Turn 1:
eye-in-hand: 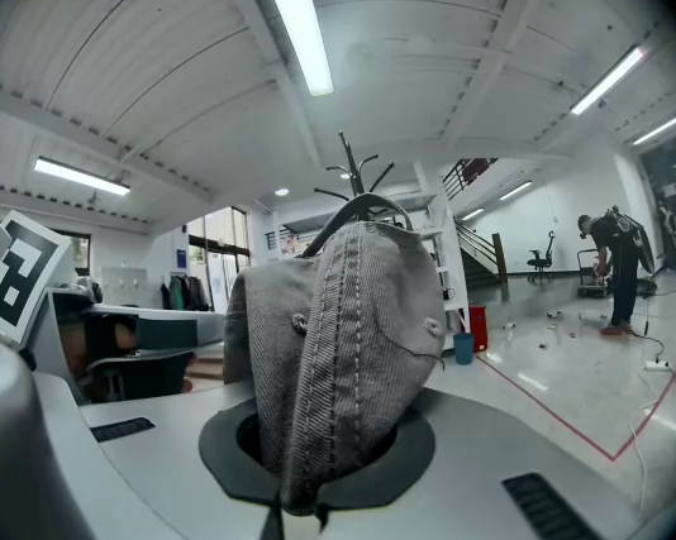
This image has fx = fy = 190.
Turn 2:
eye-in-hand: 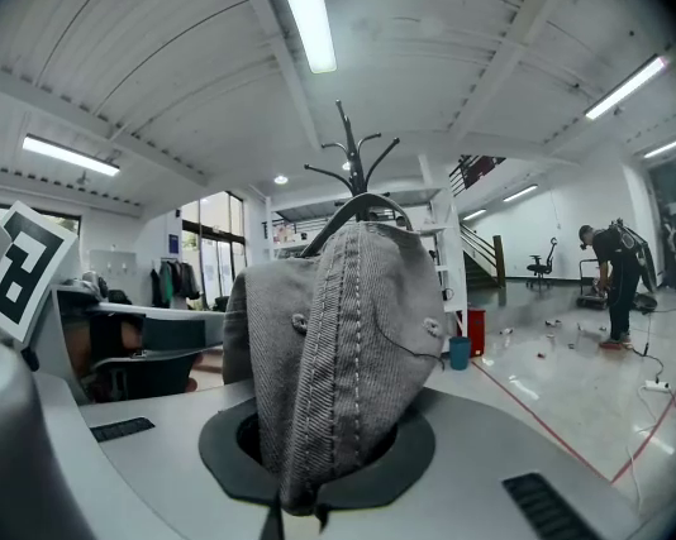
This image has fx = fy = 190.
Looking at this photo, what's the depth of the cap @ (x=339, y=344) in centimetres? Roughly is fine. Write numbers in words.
seven centimetres
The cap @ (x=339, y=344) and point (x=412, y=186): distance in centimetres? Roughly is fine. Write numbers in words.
two hundred thirteen centimetres
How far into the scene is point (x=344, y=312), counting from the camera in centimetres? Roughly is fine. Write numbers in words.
seven centimetres
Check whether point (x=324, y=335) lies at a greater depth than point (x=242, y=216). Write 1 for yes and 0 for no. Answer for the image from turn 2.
0
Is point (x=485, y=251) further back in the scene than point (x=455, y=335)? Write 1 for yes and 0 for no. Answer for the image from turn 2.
1
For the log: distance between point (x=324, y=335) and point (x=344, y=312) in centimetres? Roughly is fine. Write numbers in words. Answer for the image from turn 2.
one centimetre
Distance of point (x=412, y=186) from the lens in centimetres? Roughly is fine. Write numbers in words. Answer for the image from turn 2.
one hundred eighty-four centimetres
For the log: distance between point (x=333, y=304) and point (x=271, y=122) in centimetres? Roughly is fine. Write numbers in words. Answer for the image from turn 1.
two hundred thirty-eight centimetres
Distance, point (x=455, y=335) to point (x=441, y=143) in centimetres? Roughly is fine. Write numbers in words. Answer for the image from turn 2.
two hundred fifty centimetres
